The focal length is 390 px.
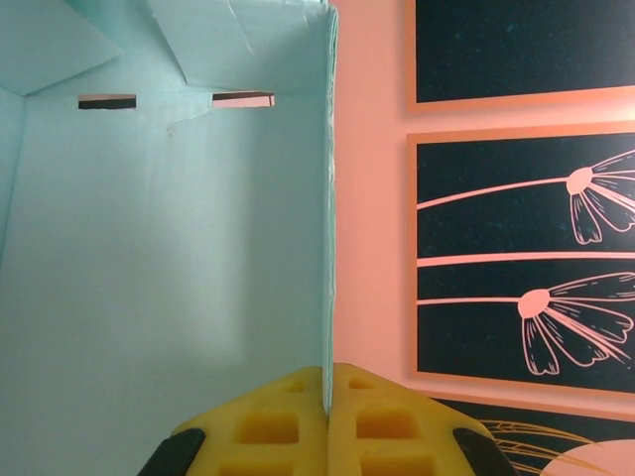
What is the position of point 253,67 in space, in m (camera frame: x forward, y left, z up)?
(0.111, 0.018, 0.050)

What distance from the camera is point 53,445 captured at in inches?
4.13

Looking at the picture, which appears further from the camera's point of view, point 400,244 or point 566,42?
point 400,244

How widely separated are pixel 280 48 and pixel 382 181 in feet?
1.205

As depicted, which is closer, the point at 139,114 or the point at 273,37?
the point at 273,37

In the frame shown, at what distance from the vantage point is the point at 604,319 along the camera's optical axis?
448 millimetres

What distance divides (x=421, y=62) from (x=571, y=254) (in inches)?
10.51

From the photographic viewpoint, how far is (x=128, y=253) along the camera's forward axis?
11.3 cm

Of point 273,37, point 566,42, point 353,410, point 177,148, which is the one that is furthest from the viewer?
point 566,42

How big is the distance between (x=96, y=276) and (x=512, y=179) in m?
0.421

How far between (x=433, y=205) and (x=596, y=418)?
34.8cm

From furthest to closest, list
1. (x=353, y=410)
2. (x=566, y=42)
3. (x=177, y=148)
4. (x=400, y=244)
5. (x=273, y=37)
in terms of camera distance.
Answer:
1. (x=400, y=244)
2. (x=566, y=42)
3. (x=177, y=148)
4. (x=273, y=37)
5. (x=353, y=410)

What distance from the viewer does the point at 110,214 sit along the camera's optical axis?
4.51 inches

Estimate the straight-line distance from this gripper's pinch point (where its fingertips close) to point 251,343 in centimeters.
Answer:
2.6

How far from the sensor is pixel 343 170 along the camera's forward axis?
46.5 cm

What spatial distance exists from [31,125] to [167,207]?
4.9 centimetres

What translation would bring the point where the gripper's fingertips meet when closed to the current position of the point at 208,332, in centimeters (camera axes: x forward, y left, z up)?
(1.6, 3.2, 0.9)

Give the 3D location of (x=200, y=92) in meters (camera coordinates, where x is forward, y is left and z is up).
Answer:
(0.121, 0.036, 0.046)

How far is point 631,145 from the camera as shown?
1.254ft

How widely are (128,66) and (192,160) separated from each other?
34 mm

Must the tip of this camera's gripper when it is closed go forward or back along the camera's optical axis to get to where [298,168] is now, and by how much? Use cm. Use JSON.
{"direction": "forward", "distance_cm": 2.4}

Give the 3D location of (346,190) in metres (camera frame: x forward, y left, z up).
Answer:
(0.472, -0.036, 0.062)

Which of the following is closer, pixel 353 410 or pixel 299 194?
pixel 353 410

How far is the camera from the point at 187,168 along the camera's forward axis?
0.117m

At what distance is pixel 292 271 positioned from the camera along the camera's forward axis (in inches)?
4.36

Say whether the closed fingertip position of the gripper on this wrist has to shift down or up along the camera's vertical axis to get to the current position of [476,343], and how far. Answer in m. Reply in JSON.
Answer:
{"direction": "down", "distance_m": 0.096}

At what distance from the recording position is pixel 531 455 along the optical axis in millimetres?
538
